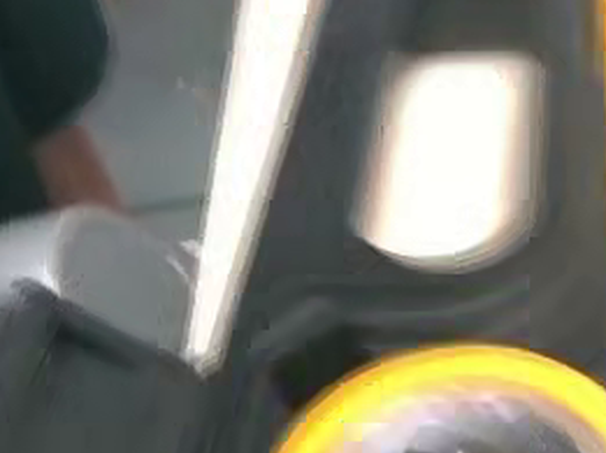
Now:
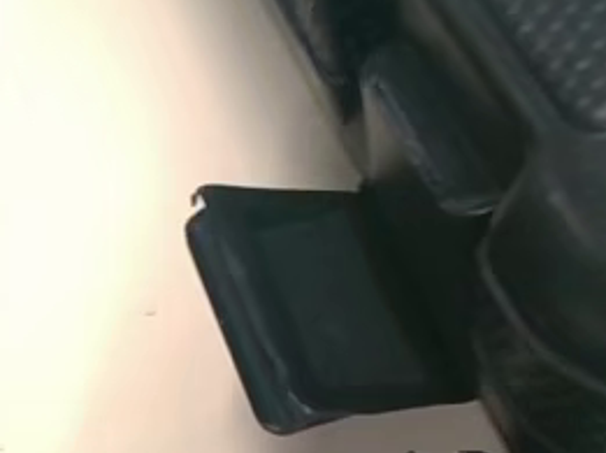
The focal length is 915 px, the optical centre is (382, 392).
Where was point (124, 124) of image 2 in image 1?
hidden
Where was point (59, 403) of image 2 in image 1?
out of view
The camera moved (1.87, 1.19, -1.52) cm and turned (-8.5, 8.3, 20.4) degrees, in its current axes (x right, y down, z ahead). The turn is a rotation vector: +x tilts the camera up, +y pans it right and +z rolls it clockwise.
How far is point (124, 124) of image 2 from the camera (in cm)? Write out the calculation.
Same point in image 1: hidden, so can't triangulate
Depth by eye ≈ 15.0 cm
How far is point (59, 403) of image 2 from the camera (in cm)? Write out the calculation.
Same point in image 1: out of view, so can't triangulate
Depth by eye ≈ 13.0 cm
